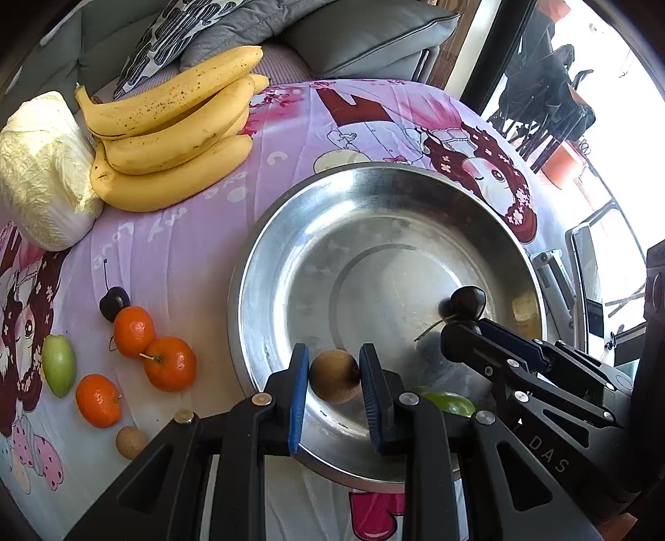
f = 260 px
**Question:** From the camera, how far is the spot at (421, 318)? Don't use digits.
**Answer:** eighteen centimetres

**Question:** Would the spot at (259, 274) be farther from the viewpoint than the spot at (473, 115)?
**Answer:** no

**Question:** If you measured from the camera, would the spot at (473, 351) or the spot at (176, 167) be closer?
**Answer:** the spot at (473, 351)

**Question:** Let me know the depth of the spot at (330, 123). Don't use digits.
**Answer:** twenty-five centimetres

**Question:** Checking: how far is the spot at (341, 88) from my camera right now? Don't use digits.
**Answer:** thirty centimetres

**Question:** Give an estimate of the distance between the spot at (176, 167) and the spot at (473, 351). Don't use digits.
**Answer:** twenty-seven centimetres

